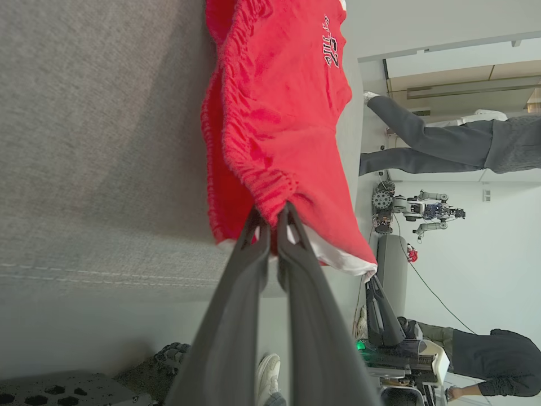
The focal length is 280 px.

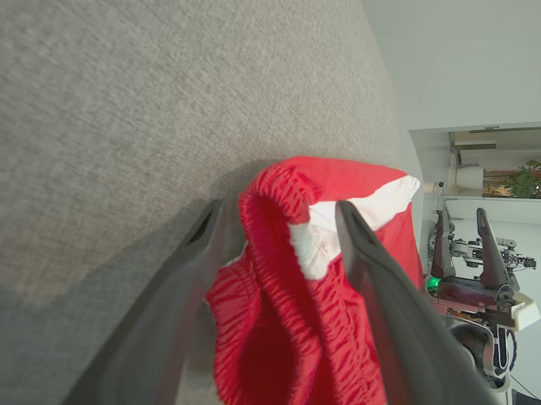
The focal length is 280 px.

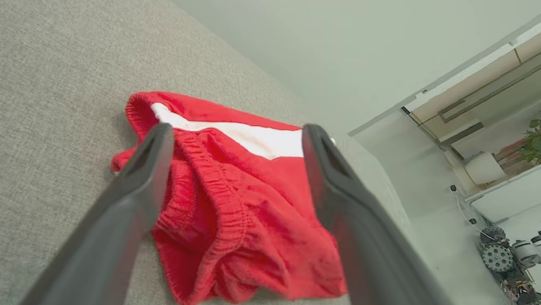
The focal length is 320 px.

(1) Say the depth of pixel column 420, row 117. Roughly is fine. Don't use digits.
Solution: three thousand eight hundred thirty-one millimetres
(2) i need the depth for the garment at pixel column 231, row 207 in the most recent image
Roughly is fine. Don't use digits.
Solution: one hundred sixty-three millimetres
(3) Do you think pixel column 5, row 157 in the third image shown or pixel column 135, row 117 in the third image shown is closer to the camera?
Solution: pixel column 5, row 157 in the third image shown
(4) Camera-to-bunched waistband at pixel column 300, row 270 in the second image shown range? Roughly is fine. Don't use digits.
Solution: ninety-three millimetres
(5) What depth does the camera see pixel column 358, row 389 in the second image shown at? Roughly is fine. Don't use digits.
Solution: ninety-nine millimetres
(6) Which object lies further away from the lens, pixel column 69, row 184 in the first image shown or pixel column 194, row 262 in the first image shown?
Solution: pixel column 194, row 262 in the first image shown
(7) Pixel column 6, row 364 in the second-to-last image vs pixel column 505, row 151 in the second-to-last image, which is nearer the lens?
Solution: pixel column 6, row 364 in the second-to-last image
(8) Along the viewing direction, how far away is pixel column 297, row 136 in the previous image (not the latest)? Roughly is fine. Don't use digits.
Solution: one hundred forty-seven millimetres
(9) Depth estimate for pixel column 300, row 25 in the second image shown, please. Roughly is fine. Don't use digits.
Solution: one hundred forty-five millimetres
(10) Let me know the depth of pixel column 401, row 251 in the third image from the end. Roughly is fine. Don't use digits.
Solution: three thousand two hundred eighteen millimetres
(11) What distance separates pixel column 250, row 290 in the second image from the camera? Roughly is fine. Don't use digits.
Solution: ninety-six millimetres
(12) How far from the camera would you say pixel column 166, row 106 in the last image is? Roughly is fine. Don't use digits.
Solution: one hundred ninety-one millimetres
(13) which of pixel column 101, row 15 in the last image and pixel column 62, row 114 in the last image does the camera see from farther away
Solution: pixel column 101, row 15 in the last image
